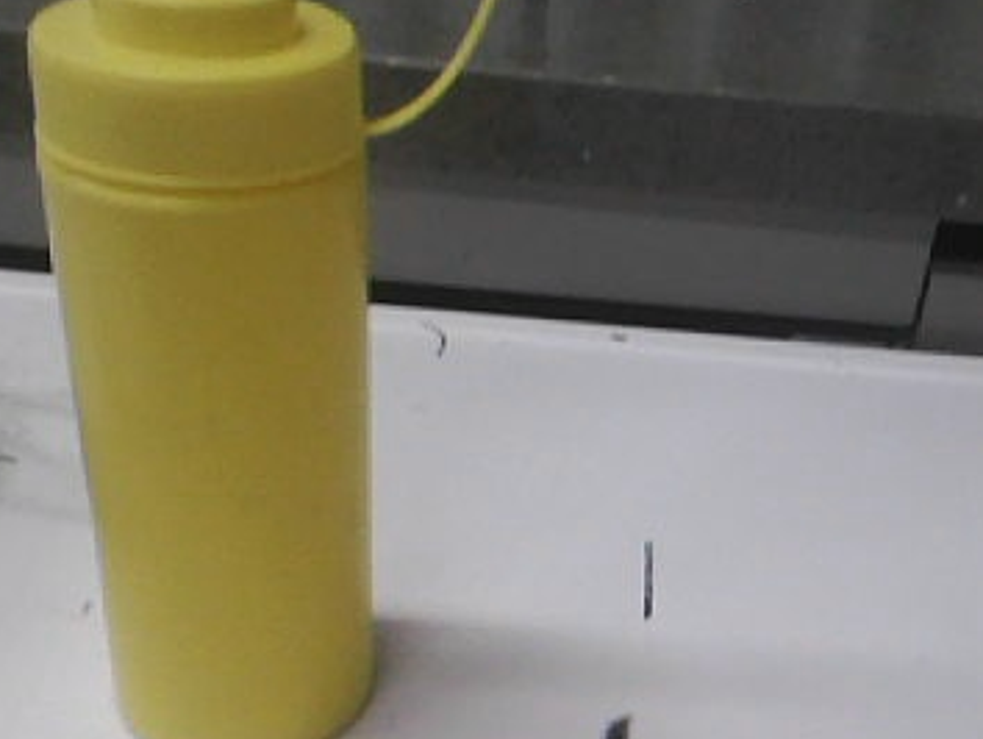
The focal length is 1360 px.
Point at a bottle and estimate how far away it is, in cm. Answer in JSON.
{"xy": [198, 90], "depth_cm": 23.8}
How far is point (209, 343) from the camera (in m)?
0.261
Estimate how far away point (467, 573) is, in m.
0.398
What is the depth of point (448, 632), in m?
0.375
